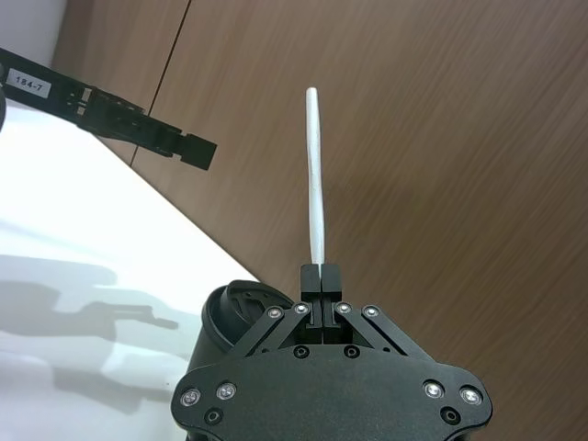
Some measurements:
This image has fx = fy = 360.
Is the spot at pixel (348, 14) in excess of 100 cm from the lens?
nope
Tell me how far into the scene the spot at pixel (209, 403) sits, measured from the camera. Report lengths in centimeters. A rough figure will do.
11
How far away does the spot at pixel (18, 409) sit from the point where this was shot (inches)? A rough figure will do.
9
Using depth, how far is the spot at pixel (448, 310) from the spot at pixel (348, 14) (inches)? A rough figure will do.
15
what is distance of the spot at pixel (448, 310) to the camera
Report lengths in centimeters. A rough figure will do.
40
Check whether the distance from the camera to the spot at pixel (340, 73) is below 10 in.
nope
